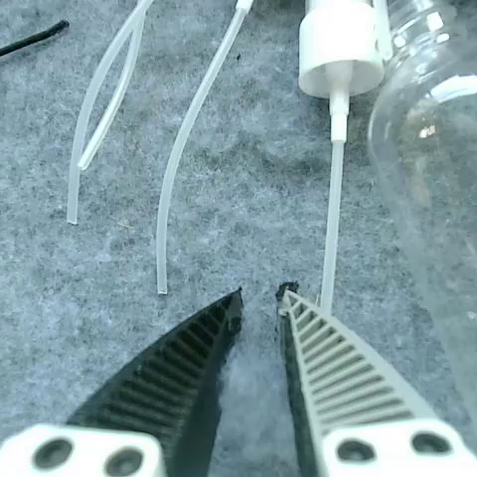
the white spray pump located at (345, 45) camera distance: 11.4 centimeters.
